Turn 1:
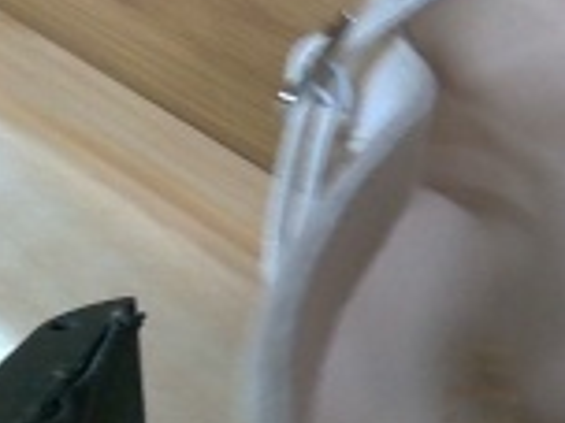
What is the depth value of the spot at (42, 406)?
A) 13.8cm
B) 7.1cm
B
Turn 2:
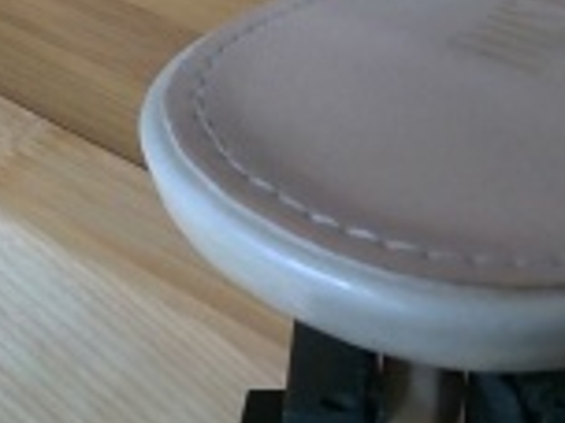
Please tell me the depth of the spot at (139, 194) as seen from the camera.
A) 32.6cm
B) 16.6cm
B
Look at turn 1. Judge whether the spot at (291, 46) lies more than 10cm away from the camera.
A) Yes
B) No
A
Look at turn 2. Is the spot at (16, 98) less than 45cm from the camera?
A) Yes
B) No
A
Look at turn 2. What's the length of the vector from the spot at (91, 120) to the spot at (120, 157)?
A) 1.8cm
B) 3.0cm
A
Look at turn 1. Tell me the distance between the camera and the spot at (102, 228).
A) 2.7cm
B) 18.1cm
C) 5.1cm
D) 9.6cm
B
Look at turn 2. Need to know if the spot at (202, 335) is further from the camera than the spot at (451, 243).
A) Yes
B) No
A
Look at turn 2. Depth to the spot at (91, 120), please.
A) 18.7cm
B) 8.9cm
A
